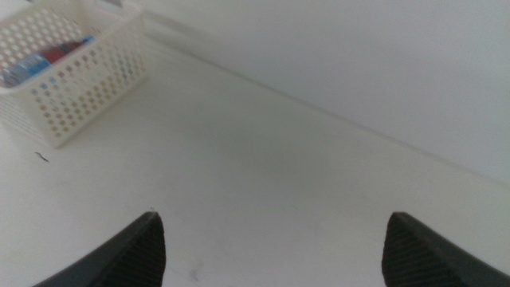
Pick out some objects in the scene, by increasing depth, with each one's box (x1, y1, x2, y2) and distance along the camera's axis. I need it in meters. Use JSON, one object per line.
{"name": "white perforated plastic basket", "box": [0, 0, 147, 147], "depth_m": 0.537}
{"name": "blue plastic bottle", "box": [2, 36, 94, 88], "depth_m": 0.564}

